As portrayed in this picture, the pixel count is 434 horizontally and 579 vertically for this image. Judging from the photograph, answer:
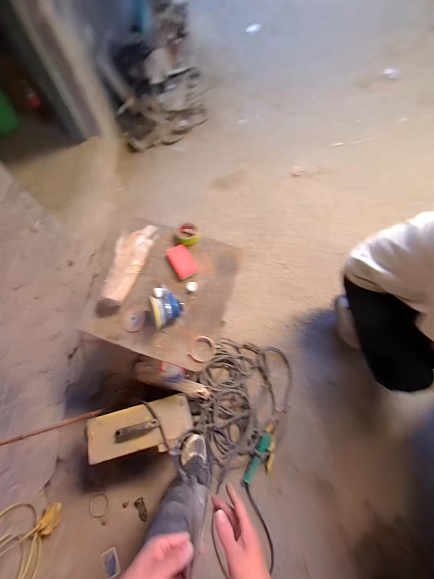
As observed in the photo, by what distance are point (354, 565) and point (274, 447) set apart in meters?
0.50

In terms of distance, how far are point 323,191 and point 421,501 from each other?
170.4 centimetres

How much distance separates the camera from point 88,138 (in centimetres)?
163.4

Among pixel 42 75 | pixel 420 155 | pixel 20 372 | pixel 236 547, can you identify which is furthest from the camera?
pixel 420 155

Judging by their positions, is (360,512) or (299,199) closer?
(360,512)

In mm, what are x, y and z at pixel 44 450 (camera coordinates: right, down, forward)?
(-717, 670, 1028)

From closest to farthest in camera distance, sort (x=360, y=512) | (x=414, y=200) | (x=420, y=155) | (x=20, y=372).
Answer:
(x=20, y=372), (x=360, y=512), (x=414, y=200), (x=420, y=155)

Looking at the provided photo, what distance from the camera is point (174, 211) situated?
1594 mm

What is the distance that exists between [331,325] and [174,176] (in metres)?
1.37

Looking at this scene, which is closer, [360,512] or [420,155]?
[360,512]

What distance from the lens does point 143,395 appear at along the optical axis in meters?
1.19

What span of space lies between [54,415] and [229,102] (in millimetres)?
2544

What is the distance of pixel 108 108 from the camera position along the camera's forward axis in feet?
5.37

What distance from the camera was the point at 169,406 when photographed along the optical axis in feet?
3.22

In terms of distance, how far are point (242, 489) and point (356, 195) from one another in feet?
6.22

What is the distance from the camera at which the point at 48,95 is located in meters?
1.48

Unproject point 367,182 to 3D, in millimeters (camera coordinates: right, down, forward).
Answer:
(1092, -774, 1794)

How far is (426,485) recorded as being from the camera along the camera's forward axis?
3.146 feet

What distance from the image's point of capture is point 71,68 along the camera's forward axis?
134.2cm

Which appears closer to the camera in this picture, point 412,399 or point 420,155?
point 412,399

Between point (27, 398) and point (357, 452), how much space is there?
1430 mm

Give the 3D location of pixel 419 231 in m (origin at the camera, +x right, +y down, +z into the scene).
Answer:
(0.670, -0.192, 0.820)

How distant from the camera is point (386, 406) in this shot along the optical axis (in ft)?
3.76
